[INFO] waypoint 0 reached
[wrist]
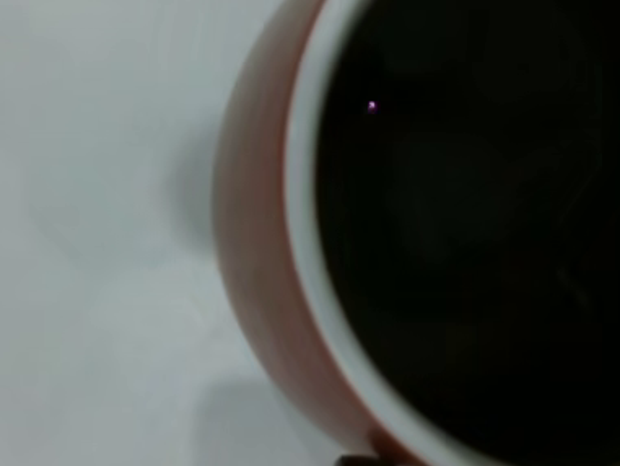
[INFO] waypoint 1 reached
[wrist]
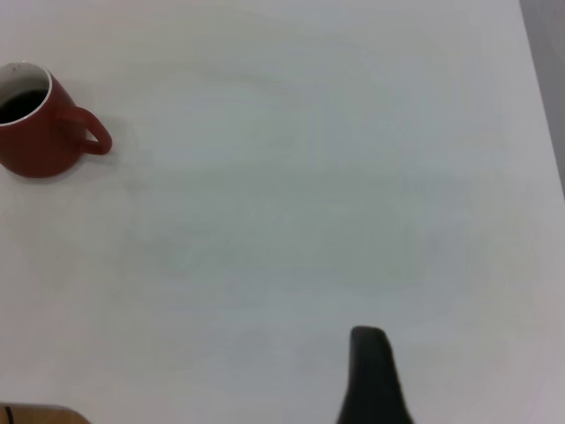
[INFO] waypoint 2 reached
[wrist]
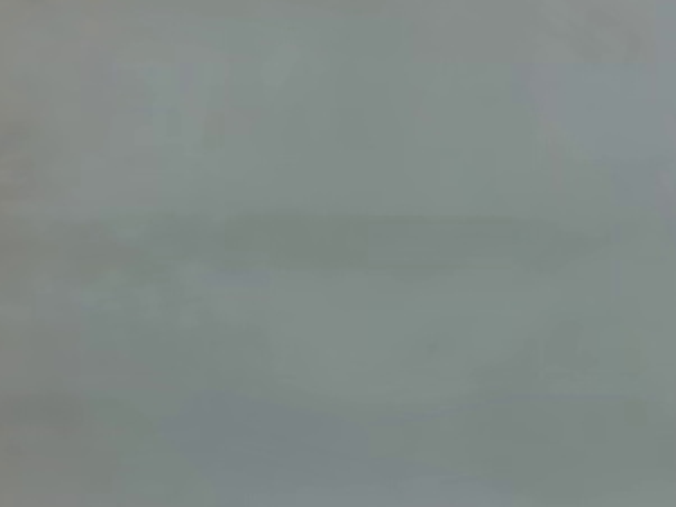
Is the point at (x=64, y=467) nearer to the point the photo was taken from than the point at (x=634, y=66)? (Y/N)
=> Y.
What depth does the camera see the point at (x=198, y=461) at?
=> 0.511 m.
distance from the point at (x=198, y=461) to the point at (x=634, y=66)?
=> 0.257 m.
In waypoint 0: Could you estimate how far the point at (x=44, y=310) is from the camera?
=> 0.201 m.
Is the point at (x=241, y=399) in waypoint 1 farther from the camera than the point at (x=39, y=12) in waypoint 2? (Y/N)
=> N.
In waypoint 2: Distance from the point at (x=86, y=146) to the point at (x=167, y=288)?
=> 0.080 m.
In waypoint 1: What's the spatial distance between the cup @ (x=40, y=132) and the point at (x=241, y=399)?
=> 0.307 m.
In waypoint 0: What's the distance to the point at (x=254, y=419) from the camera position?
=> 0.205 m.
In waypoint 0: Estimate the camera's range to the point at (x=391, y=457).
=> 0.130 m.
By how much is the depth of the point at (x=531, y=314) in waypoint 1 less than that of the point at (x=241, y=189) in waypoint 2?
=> 0.086 m.
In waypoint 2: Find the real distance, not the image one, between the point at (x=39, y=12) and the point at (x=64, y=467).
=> 0.222 m.
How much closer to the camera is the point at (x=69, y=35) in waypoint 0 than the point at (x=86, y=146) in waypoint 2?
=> 0.385 m.
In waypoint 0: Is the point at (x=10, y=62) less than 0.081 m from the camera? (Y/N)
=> N.
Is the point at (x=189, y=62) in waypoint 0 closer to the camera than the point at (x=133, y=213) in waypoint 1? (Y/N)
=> Y.
